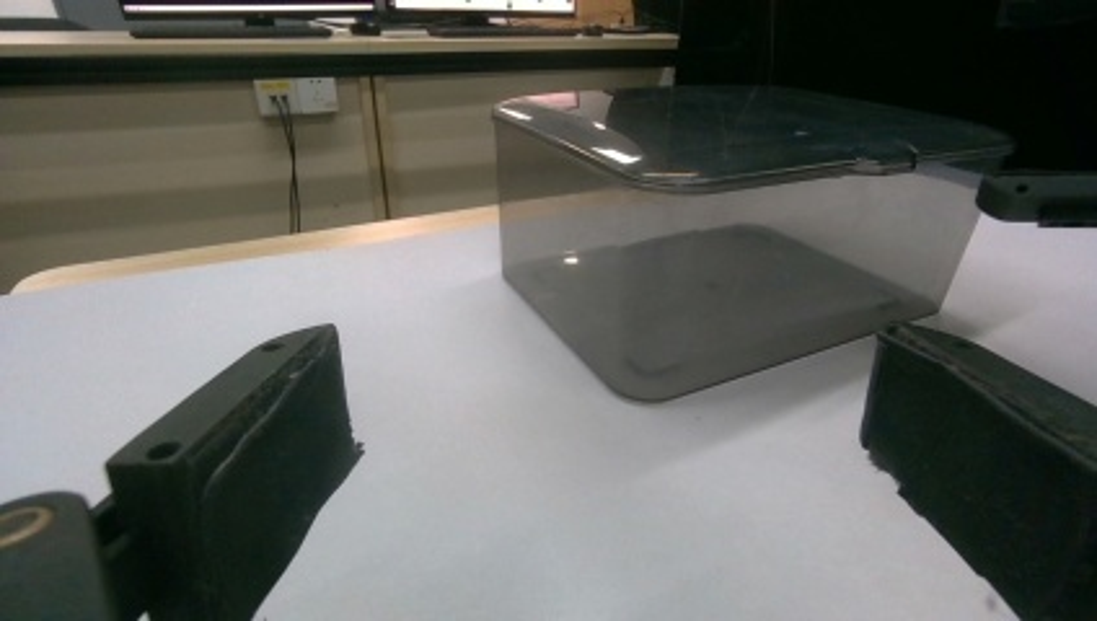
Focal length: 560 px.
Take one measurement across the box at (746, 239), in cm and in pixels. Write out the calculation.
Actual span ≈ 24.8 cm
Edge pixels: (502, 251), (972, 228)
Span in the image = √((972 − 502)² + (251 − 228)²) = 471 px
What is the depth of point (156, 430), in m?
0.06
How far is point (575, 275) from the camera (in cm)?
25.6
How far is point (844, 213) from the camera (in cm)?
23.4
